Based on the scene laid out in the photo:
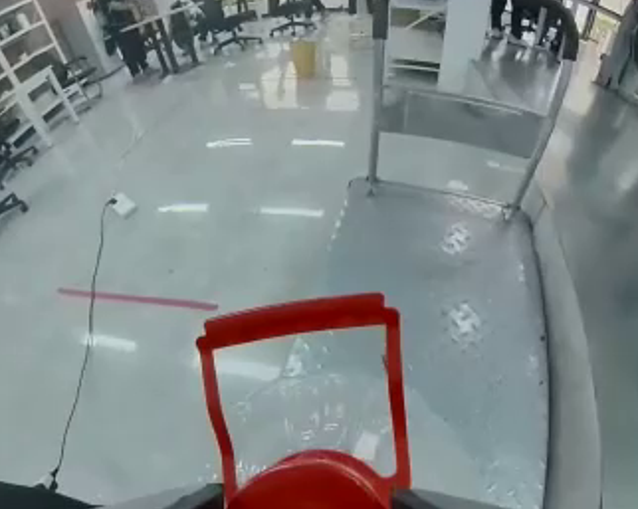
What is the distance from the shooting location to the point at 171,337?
37.30 inches

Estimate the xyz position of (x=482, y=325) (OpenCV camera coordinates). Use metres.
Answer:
(0.414, 0.161, 0.690)

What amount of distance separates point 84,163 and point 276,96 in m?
1.569

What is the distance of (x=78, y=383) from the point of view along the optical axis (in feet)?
2.773

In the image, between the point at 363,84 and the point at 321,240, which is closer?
the point at 321,240

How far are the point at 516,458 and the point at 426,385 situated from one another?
0.259m

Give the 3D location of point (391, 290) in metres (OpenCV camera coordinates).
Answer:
(0.190, 0.089, 0.778)

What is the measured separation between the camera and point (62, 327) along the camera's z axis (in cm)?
101.9

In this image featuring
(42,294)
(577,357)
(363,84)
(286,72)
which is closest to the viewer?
(577,357)

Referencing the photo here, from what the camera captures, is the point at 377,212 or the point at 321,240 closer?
the point at 377,212

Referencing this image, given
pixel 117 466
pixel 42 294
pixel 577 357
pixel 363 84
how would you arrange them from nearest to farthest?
pixel 577 357, pixel 117 466, pixel 42 294, pixel 363 84

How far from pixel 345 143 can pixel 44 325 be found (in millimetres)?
1767

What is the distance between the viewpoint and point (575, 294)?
636mm

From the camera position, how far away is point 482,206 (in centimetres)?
99.8

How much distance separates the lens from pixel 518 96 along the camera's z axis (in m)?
1.680

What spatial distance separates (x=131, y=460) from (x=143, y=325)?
0.484m

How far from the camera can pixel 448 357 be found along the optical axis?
0.638m

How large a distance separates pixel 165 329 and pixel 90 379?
0.345 meters

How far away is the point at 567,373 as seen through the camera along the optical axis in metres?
0.565

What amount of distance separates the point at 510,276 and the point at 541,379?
311mm

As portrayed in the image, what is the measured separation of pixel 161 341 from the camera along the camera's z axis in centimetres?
94.0

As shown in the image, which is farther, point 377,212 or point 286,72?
point 286,72

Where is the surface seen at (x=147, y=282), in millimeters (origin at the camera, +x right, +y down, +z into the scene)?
(-698, 84, 1134)
